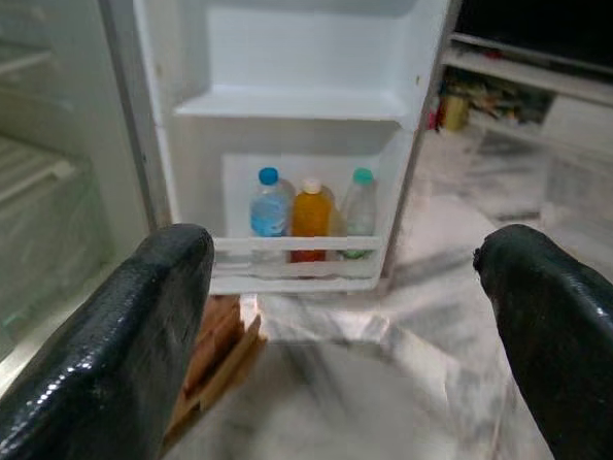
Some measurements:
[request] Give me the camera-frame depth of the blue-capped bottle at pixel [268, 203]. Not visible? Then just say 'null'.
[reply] Estimated at 25.8 inches.
